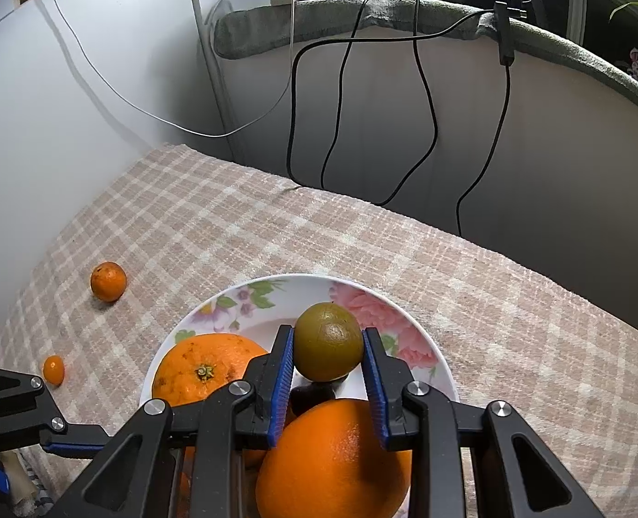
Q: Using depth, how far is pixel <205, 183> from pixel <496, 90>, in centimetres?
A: 35.0
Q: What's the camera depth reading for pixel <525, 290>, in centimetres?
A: 18.5
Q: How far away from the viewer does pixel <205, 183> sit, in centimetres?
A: 31.5
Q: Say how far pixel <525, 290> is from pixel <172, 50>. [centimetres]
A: 60.7
